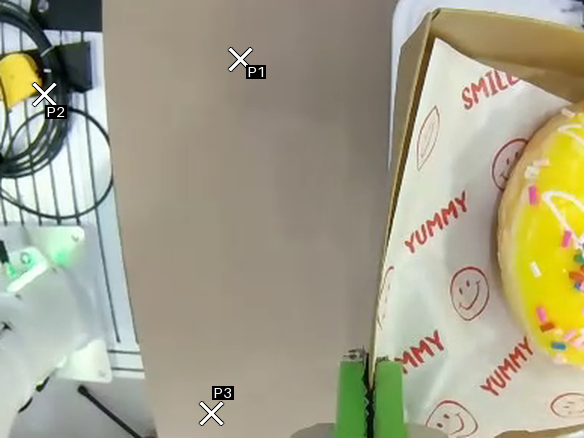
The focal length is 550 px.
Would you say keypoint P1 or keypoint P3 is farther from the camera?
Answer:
keypoint P3
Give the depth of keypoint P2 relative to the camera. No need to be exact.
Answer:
around 61 cm
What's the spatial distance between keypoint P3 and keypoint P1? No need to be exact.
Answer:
around 37 cm
